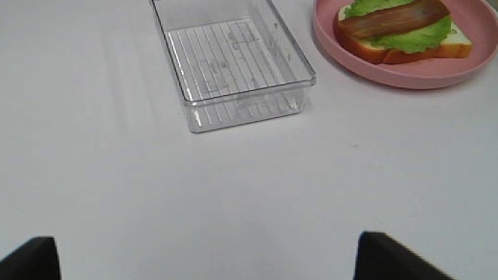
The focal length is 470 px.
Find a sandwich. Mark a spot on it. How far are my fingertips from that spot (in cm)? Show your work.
Where the fingertips would meet: pixel (205, 267), depth ~ 12.1 cm
Sandwich: pixel (392, 27), depth ~ 53.6 cm
Forward = object depth - fingertip depth = 53.6 - 12.1 = 41.5 cm
Right of the fingertips ~ 21.0 cm
Down from the fingertips ~ -16.2 cm
Straight-line distance = sqrt(forward**2 + right**2 + down**2) = sqrt(41.5**2 + 21.0**2 + (-16.2)**2) = 49.3 cm
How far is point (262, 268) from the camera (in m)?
0.380
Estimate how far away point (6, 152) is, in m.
0.458
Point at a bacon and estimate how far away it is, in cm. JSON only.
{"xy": [417, 14], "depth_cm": 54.6}
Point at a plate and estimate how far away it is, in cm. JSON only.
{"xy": [472, 14], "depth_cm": 57.1}
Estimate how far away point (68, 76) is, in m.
0.530
